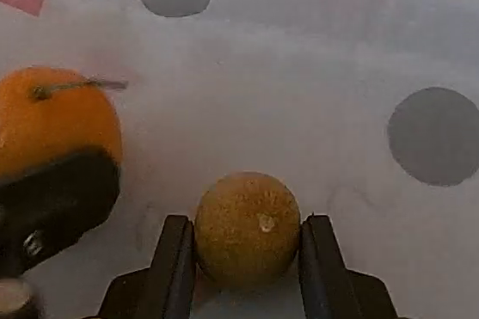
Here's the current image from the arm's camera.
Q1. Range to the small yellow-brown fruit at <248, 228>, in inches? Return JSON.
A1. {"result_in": 4.2}

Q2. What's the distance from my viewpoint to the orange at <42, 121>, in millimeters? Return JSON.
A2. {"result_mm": 118}

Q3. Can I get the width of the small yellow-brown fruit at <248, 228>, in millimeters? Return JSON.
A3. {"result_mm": 23}

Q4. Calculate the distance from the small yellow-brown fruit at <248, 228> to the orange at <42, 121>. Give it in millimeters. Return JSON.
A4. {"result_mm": 54}

